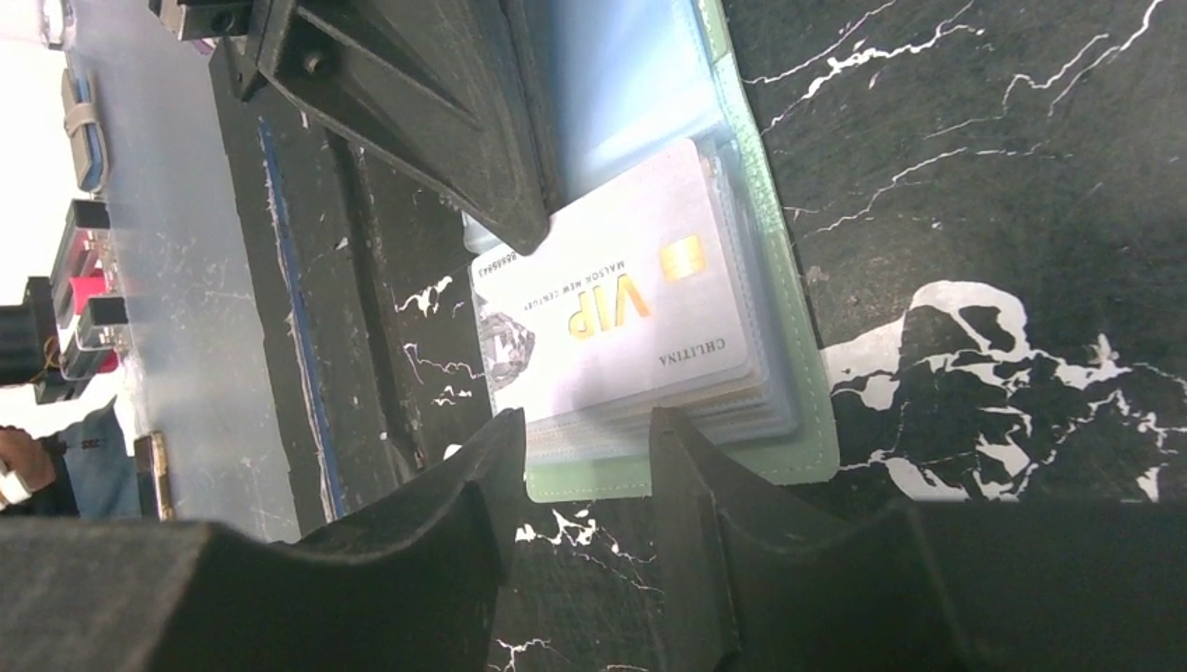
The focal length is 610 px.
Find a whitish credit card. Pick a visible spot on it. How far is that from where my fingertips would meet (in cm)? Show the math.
Where the fingertips would meet: pixel (586, 420), depth ~ 14.9 cm
Whitish credit card: pixel (612, 322), depth ~ 15.9 cm
Ahead = object depth - fingertip depth = 15.9 - 14.9 = 1.0 cm
Right of the fingertips ~ 0.7 cm
Down from the fingertips ~ -2.4 cm
Straight-line distance = sqrt(ahead**2 + right**2 + down**2) = sqrt(1.0**2 + 0.7**2 + (-2.4)**2) = 2.7 cm
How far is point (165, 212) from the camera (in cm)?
49.8
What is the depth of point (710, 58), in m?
0.14
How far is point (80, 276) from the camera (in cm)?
72.1
